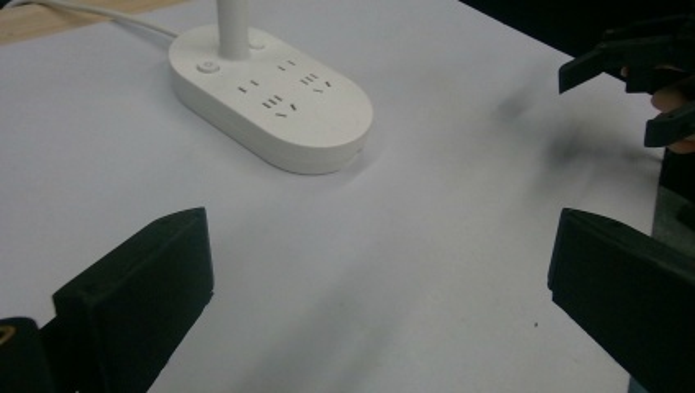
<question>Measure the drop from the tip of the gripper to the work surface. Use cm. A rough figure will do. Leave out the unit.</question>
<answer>11</answer>
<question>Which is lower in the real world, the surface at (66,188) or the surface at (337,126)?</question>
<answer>surface at (66,188)</answer>
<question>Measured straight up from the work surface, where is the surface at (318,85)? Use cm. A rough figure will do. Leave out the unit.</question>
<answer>3</answer>
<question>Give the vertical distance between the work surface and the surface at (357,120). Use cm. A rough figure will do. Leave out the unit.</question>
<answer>3</answer>
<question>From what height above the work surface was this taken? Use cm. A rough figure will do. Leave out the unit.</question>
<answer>20</answer>
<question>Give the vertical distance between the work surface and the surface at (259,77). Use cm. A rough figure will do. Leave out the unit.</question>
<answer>3</answer>
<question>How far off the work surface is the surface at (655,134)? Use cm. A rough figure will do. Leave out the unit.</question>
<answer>9</answer>
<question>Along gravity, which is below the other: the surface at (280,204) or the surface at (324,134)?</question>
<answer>surface at (280,204)</answer>
